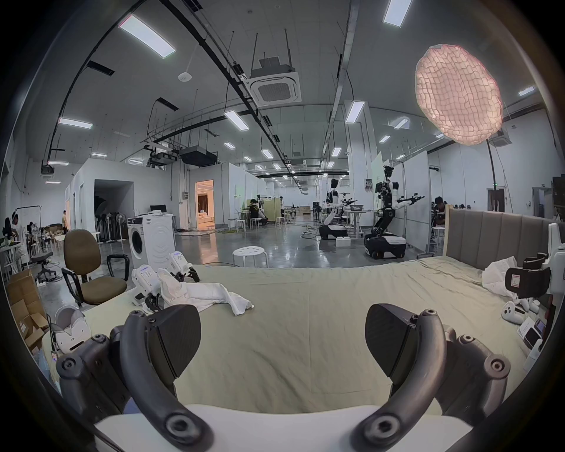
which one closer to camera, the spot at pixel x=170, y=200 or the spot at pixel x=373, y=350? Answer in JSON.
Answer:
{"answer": "spot at pixel x=373, y=350"}
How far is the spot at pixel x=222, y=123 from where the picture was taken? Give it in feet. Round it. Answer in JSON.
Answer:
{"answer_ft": 19}
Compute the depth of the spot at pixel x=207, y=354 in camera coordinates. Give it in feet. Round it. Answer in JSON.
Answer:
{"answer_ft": 1}
